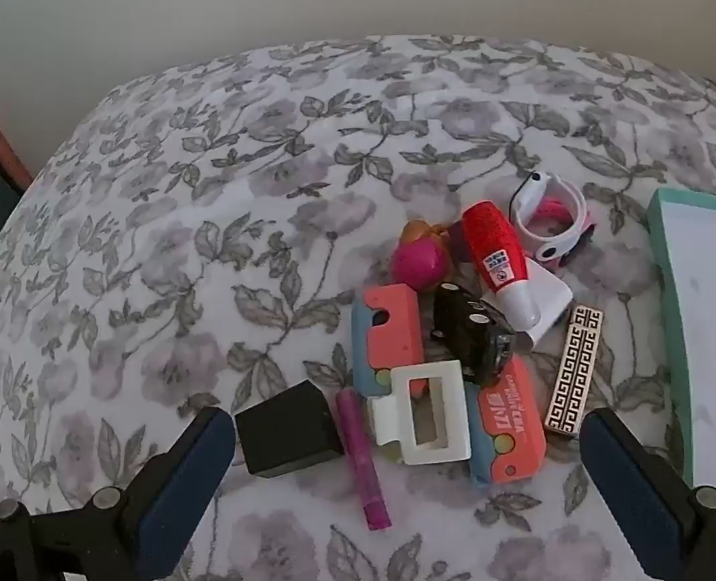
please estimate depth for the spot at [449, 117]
The picture puts the spot at [449, 117] at a depth of 34.2 centimeters.
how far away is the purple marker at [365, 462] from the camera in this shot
In this image, the depth of the purple marker at [365, 462] is roughly 20.3 centimeters.
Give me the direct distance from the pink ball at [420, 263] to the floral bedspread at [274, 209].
The floral bedspread at [274, 209] lies at a distance from the pink ball at [420, 263] of about 14.6 centimeters.
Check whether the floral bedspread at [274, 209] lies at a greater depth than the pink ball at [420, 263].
yes
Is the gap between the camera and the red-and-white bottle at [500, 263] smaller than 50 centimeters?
yes
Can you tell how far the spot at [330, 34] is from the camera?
The spot at [330, 34] sits 51.8 centimeters from the camera.
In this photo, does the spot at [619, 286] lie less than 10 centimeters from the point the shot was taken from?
no
